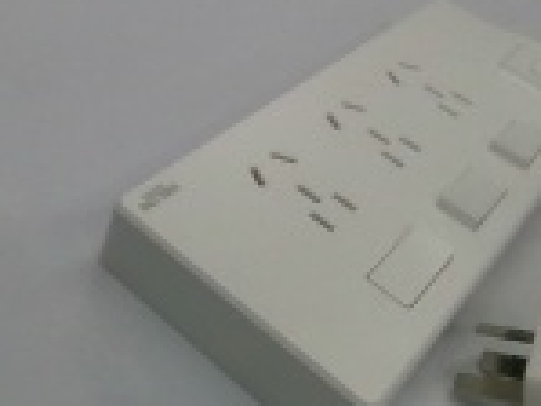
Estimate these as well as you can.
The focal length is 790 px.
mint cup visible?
Nope.
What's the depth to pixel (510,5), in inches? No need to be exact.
17
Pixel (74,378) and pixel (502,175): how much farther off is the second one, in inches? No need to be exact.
3
